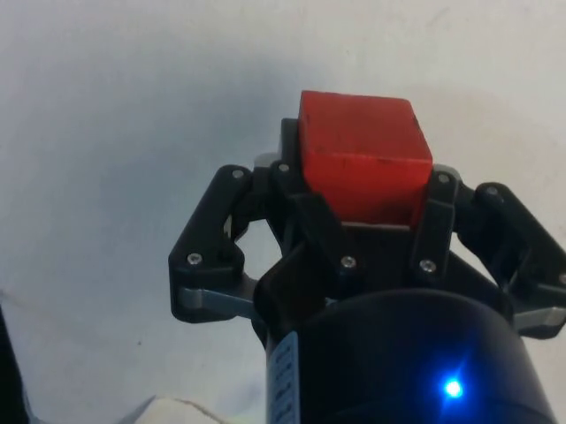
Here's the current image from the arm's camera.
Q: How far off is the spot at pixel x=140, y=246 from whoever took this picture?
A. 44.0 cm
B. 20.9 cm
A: A
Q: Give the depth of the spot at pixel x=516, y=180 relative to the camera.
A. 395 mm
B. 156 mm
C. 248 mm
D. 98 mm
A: A
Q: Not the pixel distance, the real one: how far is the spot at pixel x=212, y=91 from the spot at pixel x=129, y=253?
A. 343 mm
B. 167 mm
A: B
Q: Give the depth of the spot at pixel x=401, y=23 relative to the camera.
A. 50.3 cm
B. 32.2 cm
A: B
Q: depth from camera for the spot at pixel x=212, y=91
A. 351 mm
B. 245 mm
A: A
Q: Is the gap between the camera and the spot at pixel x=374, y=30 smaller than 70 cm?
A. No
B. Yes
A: B
